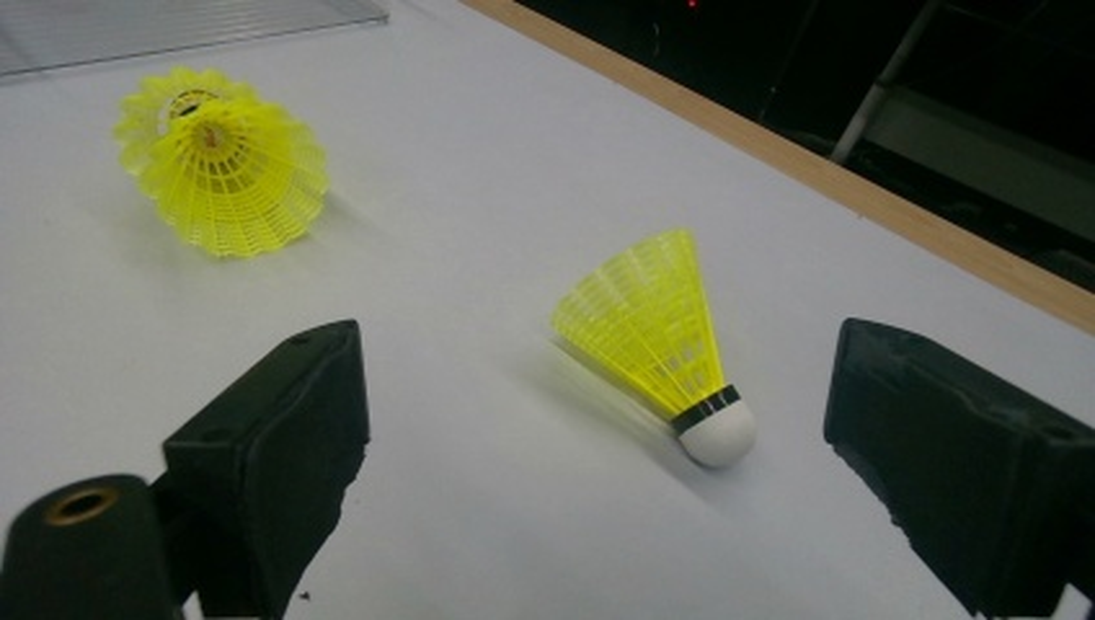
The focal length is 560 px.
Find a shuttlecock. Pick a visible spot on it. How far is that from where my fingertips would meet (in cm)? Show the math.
Where the fingertips would meet: at (590, 342), depth ≈ 11.2 cm
Shuttlecock: at (634, 316), depth ≈ 19.4 cm
Forward = object depth − fingertip depth = 19.4 − 11.2 = 8.2 cm
Right of the fingertips ≈ 2.1 cm
Down from the fingertips ≈ -0.4 cm
Distance = √(forward² + right² + down²) = √(8.2² + 2.1² + (-0.4)²) = 8.5 cm
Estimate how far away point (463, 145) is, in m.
0.33
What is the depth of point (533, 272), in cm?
26.1
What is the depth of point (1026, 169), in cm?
127.6
